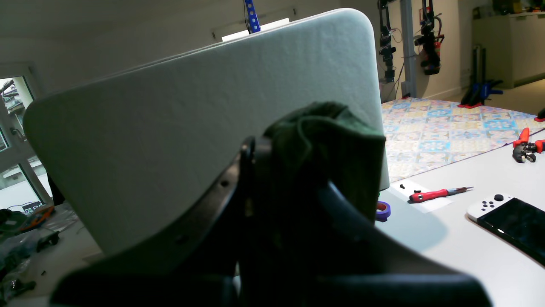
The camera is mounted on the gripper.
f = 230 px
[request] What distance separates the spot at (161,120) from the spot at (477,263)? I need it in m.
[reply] That's roughly 0.63m.
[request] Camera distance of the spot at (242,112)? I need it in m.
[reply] Depth: 0.48m.
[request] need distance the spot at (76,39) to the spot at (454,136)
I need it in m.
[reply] About 3.17m, straight-line.
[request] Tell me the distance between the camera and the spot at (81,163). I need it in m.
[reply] Depth: 0.47m.
